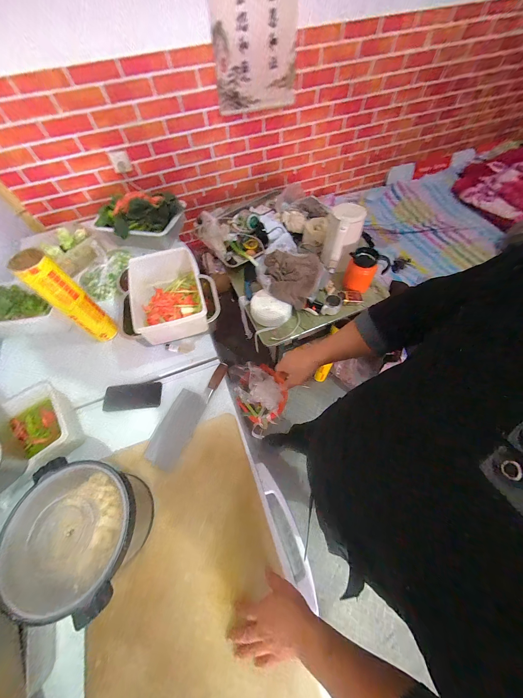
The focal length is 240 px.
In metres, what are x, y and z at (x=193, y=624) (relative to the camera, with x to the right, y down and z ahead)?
(-0.132, 0.535, 0.458)

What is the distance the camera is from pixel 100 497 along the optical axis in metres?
0.486

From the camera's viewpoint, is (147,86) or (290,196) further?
(290,196)

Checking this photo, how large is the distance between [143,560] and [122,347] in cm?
57.4

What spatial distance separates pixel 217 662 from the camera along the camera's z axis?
1.422 ft

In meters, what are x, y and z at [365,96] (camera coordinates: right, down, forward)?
(0.553, -1.339, 1.250)

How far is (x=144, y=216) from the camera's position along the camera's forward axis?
927mm

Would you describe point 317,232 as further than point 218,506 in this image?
Yes

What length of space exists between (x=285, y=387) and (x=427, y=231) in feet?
4.313

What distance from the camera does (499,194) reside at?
57.13 inches

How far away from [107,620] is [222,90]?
5.799ft

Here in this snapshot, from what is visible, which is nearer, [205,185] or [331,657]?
[331,657]

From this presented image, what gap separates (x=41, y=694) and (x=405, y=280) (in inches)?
65.97

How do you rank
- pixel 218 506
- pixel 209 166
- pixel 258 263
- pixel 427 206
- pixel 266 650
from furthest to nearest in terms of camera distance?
pixel 427 206
pixel 209 166
pixel 258 263
pixel 218 506
pixel 266 650

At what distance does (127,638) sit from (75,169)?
1678mm

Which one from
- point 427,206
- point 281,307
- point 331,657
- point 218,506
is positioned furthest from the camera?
point 427,206

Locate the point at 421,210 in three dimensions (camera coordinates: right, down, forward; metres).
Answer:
(1.026, -0.888, 1.507)

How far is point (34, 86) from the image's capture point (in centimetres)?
91.0

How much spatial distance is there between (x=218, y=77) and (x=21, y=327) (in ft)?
4.145

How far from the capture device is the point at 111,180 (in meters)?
1.197

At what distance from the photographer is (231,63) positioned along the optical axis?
95.3cm

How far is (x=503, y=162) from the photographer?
1499mm

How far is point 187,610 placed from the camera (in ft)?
1.534
